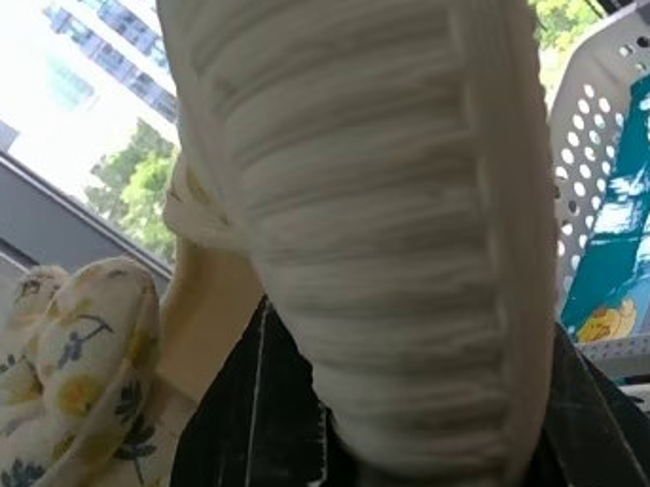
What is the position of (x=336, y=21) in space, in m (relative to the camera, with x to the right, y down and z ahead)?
(0.001, -0.017, 0.058)

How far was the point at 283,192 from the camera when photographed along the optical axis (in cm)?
6.1

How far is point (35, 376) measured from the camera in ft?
0.397

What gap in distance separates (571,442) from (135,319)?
72 millimetres

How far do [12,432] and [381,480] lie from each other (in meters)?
0.078

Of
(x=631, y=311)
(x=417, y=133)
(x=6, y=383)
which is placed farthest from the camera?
(x=631, y=311)

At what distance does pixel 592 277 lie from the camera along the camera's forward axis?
1.506 ft

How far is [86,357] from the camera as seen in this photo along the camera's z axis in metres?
0.116

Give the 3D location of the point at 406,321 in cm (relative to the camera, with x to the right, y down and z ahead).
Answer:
(0.6, 0.6, 5.8)

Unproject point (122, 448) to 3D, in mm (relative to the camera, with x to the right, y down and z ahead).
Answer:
(-32, 33, 118)

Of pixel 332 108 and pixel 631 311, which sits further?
pixel 631 311

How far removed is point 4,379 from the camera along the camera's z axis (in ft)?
0.405

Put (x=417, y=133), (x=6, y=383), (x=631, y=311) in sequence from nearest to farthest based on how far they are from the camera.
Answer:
1. (x=417, y=133)
2. (x=6, y=383)
3. (x=631, y=311)

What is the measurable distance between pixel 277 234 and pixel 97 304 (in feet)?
0.205

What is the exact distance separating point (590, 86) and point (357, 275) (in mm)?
516

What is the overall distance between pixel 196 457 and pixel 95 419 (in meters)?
0.058

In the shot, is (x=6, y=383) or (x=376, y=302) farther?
(x=6, y=383)

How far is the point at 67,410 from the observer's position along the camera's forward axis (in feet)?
0.375

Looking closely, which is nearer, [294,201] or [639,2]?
[294,201]

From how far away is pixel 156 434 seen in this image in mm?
117

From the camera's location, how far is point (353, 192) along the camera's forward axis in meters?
0.058

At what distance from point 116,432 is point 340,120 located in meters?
0.077

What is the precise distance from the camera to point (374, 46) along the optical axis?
0.057 m
